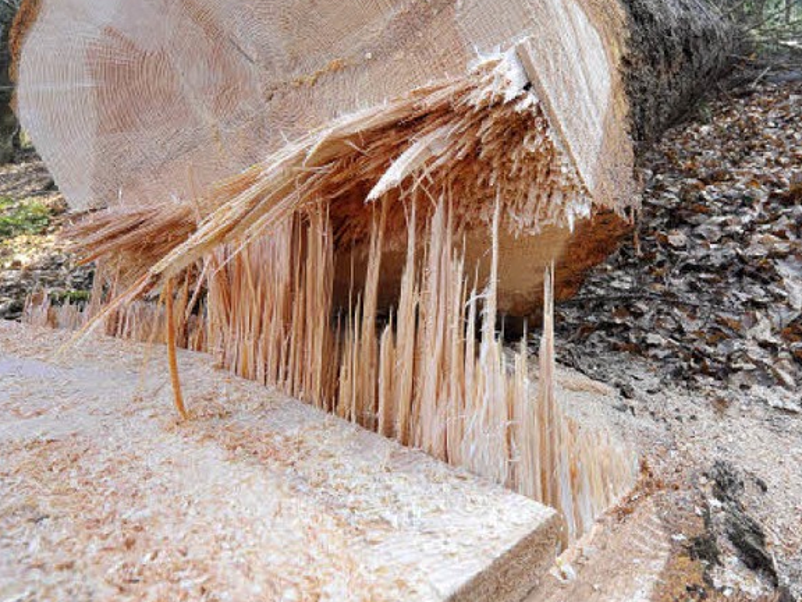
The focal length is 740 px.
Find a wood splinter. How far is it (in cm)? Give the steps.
Pixel: (171, 354)
Endpoints: (167, 279), (180, 418)
Span in pixels = sqrt((180 - 167)**2 + (418 - 279)**2) = 140 px
Physical span ~ 14.7 cm
Distance = focal length * physical span / span in pixels = 740 * 14.7 / 140 = 77.7 cm
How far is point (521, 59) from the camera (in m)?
0.878
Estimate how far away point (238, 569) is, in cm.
55.0
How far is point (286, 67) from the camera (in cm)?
110.7
